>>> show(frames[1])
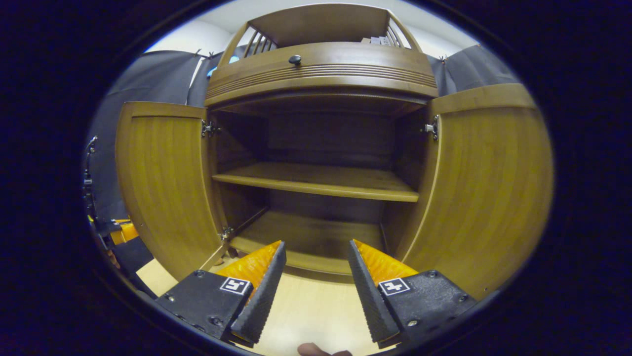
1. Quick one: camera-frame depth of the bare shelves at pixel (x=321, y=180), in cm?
37.9
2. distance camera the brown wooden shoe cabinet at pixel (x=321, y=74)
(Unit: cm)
23.7
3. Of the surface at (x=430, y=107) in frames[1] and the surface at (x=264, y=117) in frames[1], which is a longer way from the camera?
surface at (x=264, y=117) in frames[1]
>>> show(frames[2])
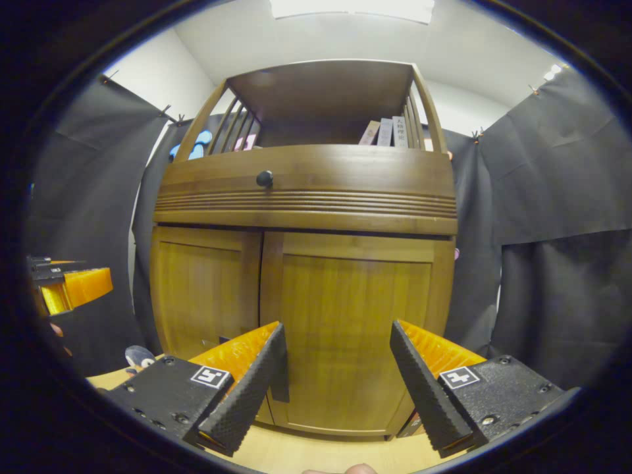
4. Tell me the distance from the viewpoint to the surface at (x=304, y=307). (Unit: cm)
28.0
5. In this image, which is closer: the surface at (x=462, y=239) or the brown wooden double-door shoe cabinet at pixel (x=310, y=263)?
brown wooden double-door shoe cabinet at pixel (x=310, y=263)
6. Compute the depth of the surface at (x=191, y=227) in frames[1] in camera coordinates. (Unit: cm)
32.0
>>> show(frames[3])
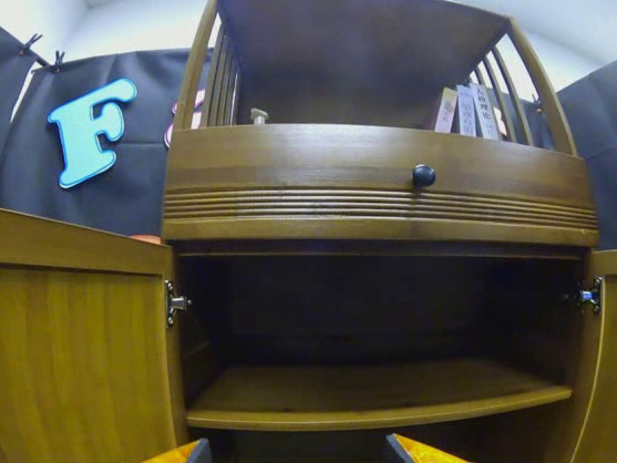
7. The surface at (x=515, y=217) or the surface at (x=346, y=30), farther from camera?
surface at (x=346, y=30)
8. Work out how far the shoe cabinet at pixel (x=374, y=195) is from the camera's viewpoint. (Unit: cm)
35.5
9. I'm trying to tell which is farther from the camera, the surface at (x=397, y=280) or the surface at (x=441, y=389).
surface at (x=397, y=280)
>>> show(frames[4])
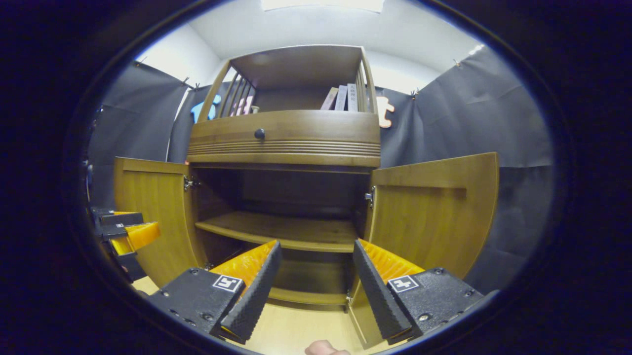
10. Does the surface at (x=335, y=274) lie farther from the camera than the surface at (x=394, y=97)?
No.
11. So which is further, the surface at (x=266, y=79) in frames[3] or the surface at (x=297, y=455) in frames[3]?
surface at (x=266, y=79) in frames[3]
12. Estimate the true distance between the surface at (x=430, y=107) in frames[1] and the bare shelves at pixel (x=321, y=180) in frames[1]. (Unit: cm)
31.1
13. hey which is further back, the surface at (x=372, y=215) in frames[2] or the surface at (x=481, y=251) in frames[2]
surface at (x=481, y=251) in frames[2]
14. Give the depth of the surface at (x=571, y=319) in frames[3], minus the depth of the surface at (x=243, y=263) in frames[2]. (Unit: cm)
6.9
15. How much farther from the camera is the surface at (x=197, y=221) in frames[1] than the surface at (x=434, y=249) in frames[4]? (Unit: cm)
20.9
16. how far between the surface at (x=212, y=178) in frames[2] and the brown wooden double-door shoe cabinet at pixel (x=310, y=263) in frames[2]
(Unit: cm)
24.9
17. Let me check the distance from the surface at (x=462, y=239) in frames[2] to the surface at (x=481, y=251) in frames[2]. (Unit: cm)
13.1
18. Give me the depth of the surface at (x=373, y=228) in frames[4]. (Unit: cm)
32.7
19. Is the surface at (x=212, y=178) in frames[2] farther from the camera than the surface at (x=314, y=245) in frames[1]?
No.
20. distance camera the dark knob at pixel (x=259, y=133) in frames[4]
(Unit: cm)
34.4
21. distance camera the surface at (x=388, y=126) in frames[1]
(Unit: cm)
49.2
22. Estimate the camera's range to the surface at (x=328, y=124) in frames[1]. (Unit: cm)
52.9
